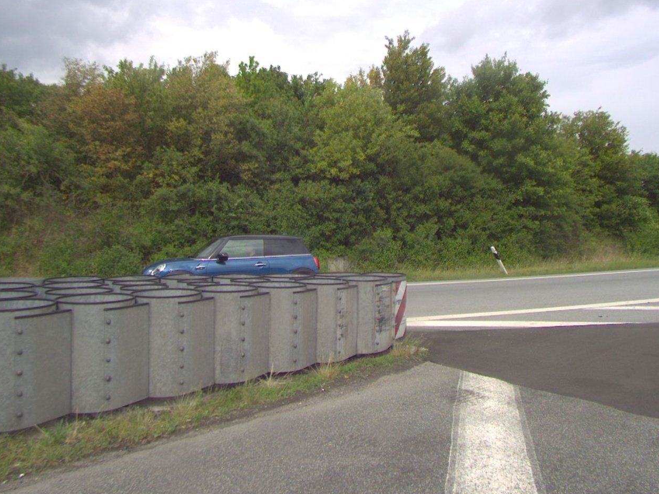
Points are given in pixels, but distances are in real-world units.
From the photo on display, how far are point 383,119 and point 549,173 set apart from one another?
7.96m

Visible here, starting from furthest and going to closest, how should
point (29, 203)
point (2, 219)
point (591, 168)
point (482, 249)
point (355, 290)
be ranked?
1. point (591, 168)
2. point (482, 249)
3. point (29, 203)
4. point (2, 219)
5. point (355, 290)

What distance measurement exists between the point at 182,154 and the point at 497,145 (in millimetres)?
13437

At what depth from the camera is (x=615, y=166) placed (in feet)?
97.1

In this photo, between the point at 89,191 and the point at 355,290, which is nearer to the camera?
the point at 355,290

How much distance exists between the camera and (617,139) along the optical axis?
1185 inches

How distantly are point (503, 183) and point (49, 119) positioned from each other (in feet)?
62.2

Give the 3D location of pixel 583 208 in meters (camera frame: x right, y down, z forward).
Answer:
(12.92, -1.92, 27.38)

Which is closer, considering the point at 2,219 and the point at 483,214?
the point at 2,219

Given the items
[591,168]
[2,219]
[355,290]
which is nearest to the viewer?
[355,290]

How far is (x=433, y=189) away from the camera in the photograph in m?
20.9

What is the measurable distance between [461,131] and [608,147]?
35.5ft

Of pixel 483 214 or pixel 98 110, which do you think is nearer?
pixel 98 110

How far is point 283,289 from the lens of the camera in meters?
5.10

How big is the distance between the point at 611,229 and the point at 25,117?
1144 inches

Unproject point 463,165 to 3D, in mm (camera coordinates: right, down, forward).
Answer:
(5507, -3279, 21844)

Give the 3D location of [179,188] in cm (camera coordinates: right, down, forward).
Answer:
(-526, -197, 1802)

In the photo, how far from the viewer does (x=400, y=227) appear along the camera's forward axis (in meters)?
21.9

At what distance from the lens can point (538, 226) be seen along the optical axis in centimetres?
2359

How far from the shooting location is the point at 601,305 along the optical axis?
33.8ft

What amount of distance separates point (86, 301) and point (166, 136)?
54.6 ft

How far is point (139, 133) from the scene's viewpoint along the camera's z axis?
1987 centimetres

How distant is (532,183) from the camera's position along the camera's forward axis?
907 inches
